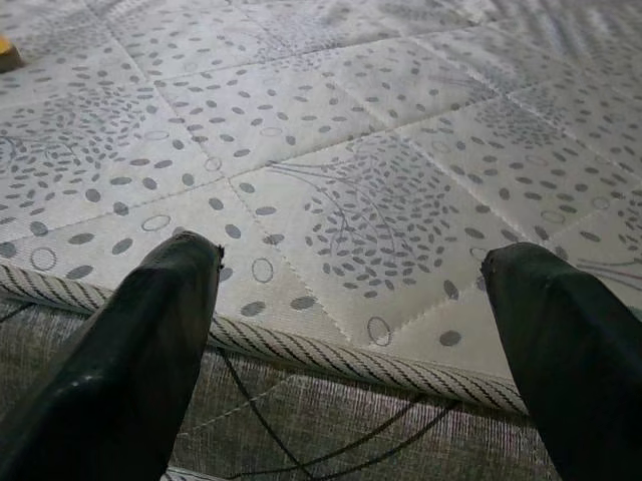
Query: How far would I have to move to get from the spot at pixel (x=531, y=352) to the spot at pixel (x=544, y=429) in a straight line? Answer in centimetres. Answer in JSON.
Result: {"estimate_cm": 1.4}
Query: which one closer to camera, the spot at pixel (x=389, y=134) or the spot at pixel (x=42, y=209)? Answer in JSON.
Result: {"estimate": "spot at pixel (x=42, y=209)"}
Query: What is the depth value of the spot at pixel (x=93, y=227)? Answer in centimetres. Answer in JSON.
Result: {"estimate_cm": 16.4}
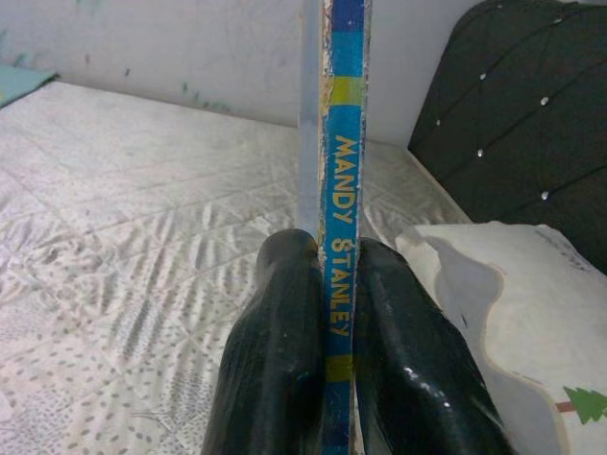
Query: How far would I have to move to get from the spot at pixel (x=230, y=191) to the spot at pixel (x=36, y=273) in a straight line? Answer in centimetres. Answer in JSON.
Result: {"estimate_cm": 43.4}
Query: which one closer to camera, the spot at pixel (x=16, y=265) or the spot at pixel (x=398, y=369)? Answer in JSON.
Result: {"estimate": "spot at pixel (x=398, y=369)"}
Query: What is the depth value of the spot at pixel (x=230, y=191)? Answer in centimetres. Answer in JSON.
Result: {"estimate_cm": 92.3}
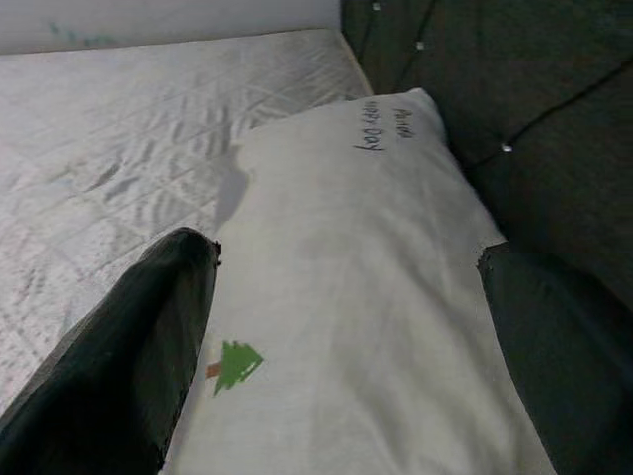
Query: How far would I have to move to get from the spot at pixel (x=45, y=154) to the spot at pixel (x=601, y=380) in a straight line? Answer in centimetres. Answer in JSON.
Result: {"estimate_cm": 95.9}
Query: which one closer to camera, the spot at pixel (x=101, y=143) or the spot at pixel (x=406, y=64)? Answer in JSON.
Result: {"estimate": "spot at pixel (x=406, y=64)"}
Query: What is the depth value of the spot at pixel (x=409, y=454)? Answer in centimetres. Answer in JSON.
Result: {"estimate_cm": 24.2}
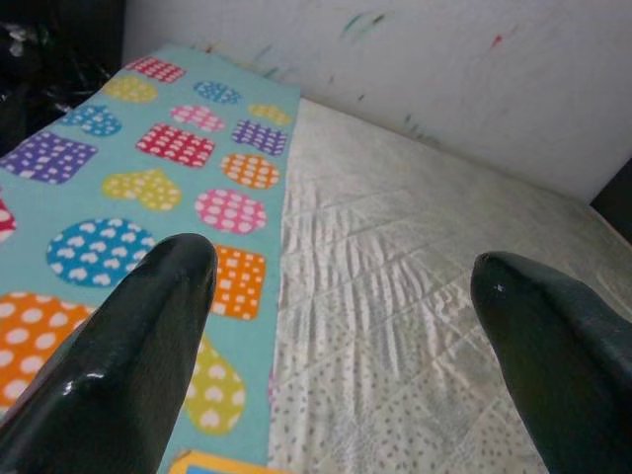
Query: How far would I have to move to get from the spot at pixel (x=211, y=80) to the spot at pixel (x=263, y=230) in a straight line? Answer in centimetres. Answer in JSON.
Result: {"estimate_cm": 64.3}
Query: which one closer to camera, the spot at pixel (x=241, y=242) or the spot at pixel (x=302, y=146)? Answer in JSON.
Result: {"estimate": "spot at pixel (x=241, y=242)"}
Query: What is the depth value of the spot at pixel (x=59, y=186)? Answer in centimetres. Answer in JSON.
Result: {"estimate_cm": 62.0}
